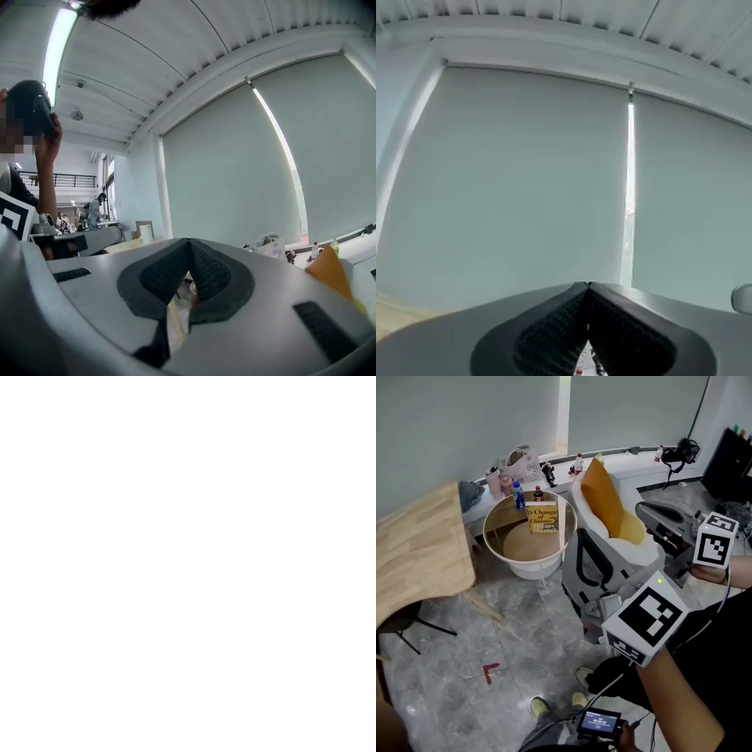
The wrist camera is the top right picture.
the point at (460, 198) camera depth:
51.2 inches
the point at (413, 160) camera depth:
52.1 inches
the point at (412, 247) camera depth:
46.5 inches
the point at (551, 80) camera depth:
63.3 inches
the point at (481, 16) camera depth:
54.3 inches
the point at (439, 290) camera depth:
44.9 inches
